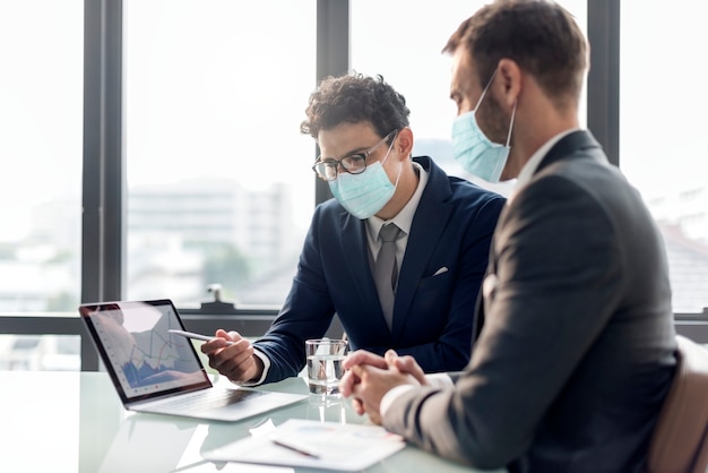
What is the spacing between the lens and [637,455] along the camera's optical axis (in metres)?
1.05

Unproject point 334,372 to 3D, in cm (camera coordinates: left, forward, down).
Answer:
(4, 164, 31)

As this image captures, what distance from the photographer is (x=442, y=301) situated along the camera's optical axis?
6.64 feet

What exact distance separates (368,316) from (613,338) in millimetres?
1150

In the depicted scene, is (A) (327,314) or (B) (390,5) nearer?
(A) (327,314)

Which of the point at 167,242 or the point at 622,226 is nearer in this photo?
the point at 622,226

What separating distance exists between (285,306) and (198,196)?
1.20 m

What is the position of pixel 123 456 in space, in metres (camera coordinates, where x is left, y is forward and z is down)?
(0.38, 1.20, 0.36)

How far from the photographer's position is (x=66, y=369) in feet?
10.5

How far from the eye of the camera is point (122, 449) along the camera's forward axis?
1.24m

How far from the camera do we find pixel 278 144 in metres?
3.11

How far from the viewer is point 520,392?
0.93m

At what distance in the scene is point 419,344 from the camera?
2.04 metres

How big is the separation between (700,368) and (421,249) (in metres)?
1.08

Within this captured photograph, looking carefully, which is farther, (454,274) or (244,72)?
(244,72)

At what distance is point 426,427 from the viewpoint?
1.07 meters

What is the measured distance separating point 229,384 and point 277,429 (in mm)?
551

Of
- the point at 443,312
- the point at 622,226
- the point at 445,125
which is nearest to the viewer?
the point at 622,226

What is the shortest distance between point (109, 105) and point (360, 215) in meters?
1.57

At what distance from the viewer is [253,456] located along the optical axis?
1118mm

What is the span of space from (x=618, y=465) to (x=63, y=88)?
2.89 meters

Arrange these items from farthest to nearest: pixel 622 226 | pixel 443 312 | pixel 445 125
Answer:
pixel 445 125 > pixel 443 312 > pixel 622 226

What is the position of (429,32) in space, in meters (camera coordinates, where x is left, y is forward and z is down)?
(-0.31, 3.04, -0.85)
